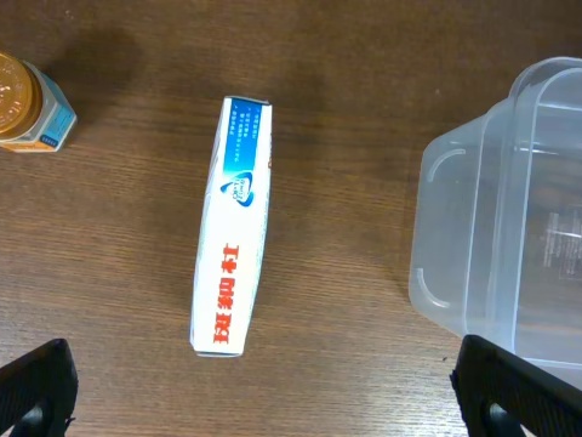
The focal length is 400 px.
**Question:** How much farther into the scene does the point at (375, 81) lie than the point at (32, 203), in cm?
**Answer:** From the viewpoint, the point at (375, 81) is farther than the point at (32, 203) by approximately 3.3 cm.

**Question:** Give me the range from the camera to the point at (182, 254). Answer in cm.
**Answer:** From the viewpoint of this photo, the point at (182, 254) is 22.9 cm away.

**Question:** Measure the point at (140, 100) to the point at (325, 378), straight line. Answer in cm.
**Answer:** Between the point at (140, 100) and the point at (325, 378), the distance is 20.1 cm.

**Question:** What's the camera depth reading for the point at (140, 100), in cm?
**Answer:** From the viewpoint of this photo, the point at (140, 100) is 22.7 cm away.

